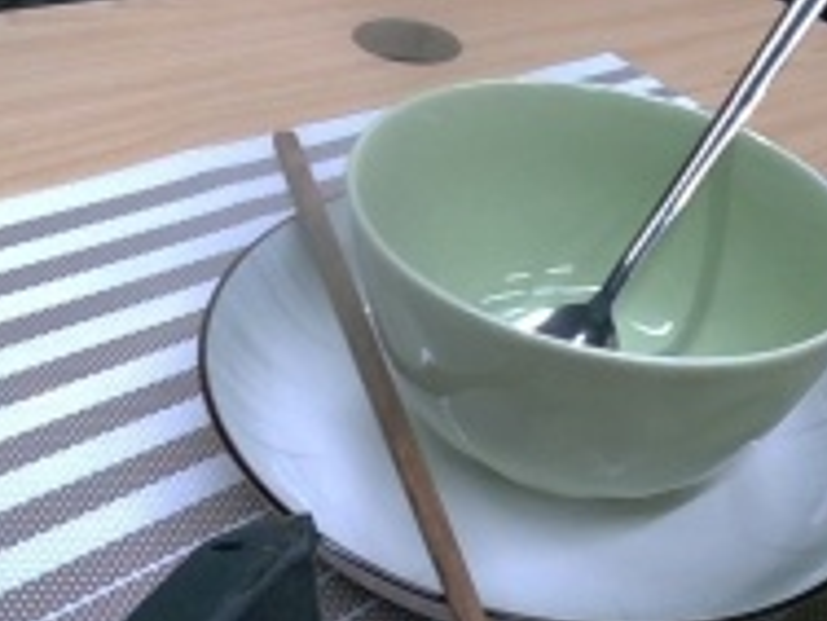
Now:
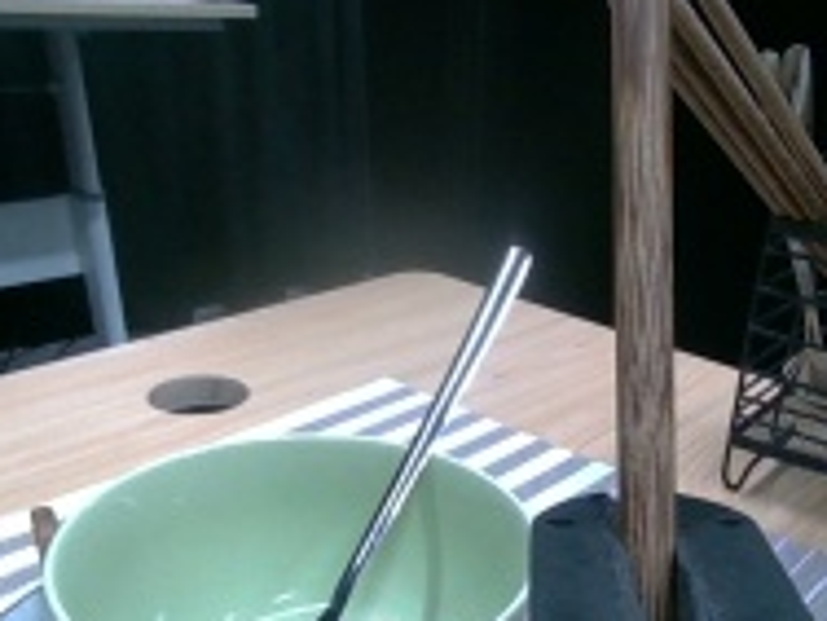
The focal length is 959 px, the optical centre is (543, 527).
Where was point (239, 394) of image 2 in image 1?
[449, 48]
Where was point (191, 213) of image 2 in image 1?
out of view
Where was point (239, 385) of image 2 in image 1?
[450, 37]
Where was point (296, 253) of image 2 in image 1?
out of view
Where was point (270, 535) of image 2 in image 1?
[541, 196]
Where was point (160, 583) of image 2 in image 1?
[431, 229]
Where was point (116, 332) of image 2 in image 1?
out of view
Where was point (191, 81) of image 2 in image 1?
out of view
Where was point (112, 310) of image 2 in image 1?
out of view
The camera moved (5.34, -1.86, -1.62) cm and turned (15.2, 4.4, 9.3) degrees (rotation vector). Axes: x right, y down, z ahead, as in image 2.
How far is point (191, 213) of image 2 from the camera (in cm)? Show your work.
In image 1: out of view, so can't triangulate
Depth ≈ 219.6 cm
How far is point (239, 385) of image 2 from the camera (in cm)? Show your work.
In image 1: (450, 37)
Lens distortion: small
Corrected for the turn = (450, 37) rotated by (-15.2, -4.4, -9.3) degrees = (334, 345)
Parallax in x = 334 - 239 = 95 px
Pixels from centre = 334 - 543 = -209 px
Depth = (focal length * move right - pixels from centre * move ahead) / parallax = (959 * 5.34 - (-209) * (-1.62)) / 95 = (5121.06 - 338.58) / 95 = 4782.48 / 95 = 50.3 cm
